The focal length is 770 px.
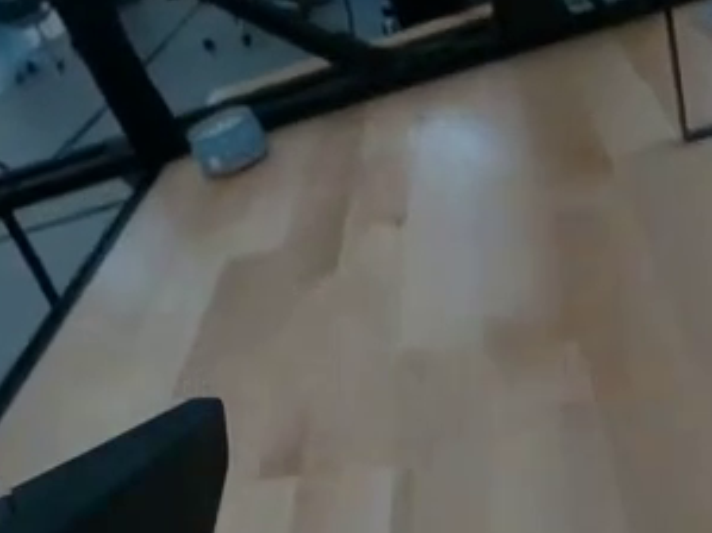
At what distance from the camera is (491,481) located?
291mm

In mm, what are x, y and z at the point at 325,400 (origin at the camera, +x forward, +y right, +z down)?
(370, -14, 65)

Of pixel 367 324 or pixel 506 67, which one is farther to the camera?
pixel 506 67

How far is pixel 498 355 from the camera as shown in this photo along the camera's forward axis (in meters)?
0.35

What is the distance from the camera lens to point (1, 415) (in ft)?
1.53

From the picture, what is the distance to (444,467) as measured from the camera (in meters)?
0.31

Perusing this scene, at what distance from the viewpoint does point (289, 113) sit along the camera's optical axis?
2.386 ft

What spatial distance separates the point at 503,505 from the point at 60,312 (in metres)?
0.39

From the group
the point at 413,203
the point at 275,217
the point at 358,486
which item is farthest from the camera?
the point at 275,217

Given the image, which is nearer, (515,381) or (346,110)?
(515,381)

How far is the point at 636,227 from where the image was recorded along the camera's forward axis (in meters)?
0.40

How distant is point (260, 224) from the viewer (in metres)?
0.57

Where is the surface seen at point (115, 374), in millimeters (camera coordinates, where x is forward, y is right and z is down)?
(460, -139, 64)

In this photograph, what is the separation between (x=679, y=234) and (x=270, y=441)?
22.5 centimetres

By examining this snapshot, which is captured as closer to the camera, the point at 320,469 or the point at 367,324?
the point at 320,469

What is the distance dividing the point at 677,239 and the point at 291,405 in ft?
0.69

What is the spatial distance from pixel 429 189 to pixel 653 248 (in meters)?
0.18

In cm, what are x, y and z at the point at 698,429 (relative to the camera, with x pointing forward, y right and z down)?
(27.5, 12.8, 6.1)

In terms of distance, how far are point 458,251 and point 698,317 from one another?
0.15 meters

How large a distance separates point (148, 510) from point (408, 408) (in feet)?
0.88

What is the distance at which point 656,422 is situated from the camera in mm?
286

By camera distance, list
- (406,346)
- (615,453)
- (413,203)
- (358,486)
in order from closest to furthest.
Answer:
1. (615,453)
2. (358,486)
3. (406,346)
4. (413,203)

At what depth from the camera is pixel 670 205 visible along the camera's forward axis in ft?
1.32
